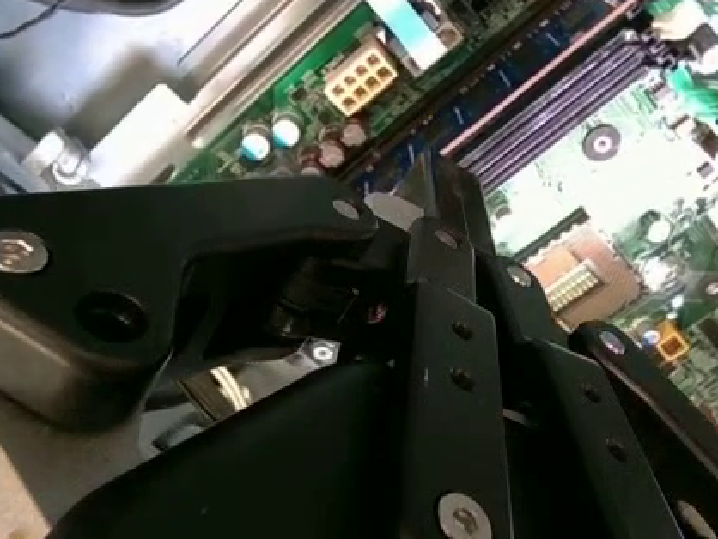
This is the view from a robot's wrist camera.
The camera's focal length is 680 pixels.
- Out of point (272, 11) and point (715, 42), which is closer in? Tell me briefly.
- The closer one is point (715, 42).
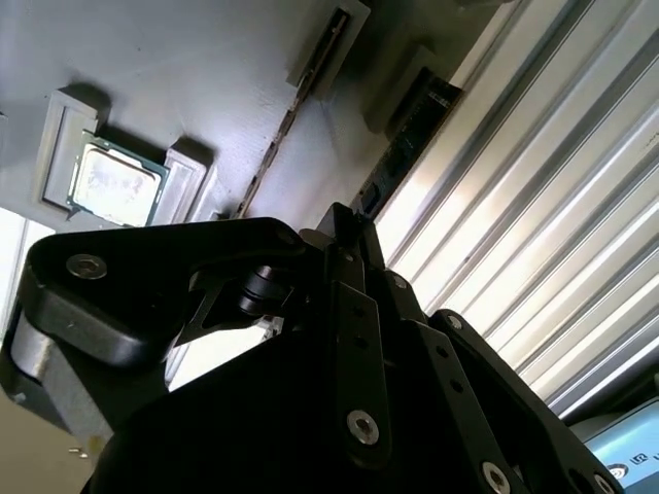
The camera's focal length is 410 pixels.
- Out of point (593, 60) and point (338, 233), which is closer in? Tell me briefly.
- The closer one is point (338, 233).
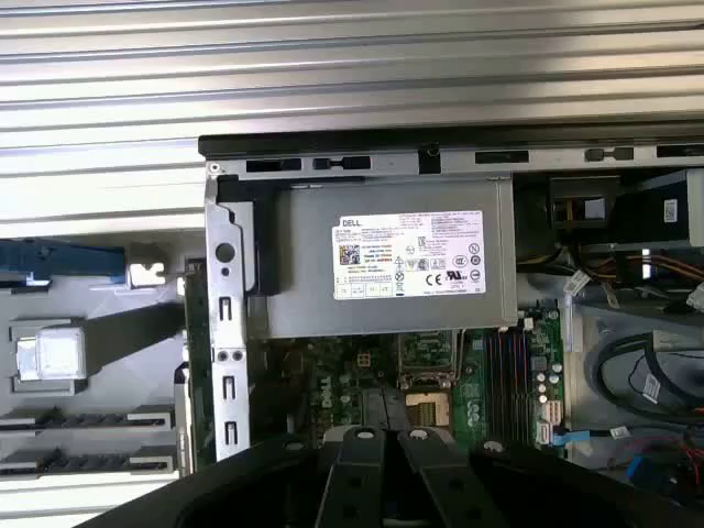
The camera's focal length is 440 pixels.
- Out of point (388, 329) and point (646, 306), which is closer in? Tell me briefly.
- The closer one is point (388, 329).
